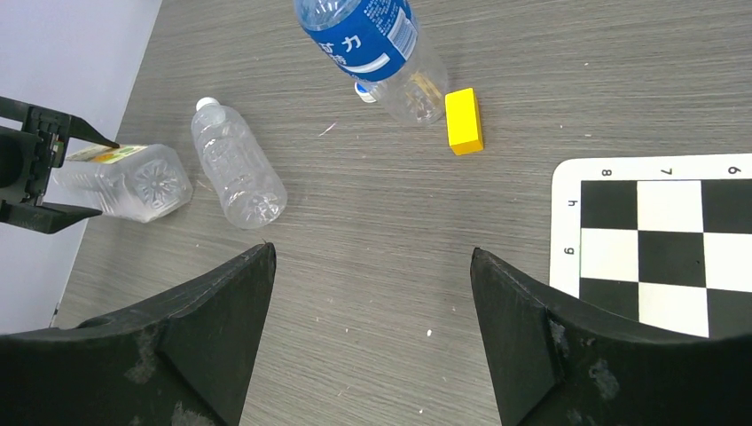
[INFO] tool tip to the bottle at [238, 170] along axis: 0.190 meters
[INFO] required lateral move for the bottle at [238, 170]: left
